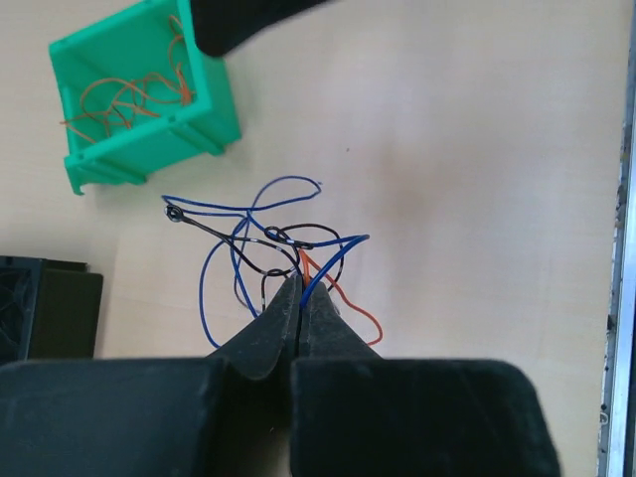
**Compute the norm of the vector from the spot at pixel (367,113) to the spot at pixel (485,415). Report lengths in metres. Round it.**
0.34

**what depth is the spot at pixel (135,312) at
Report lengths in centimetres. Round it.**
38

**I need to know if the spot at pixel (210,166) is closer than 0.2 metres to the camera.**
no

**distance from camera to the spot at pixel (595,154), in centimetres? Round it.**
30

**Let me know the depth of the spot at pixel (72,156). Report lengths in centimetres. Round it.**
32

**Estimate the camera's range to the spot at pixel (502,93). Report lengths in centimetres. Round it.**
32

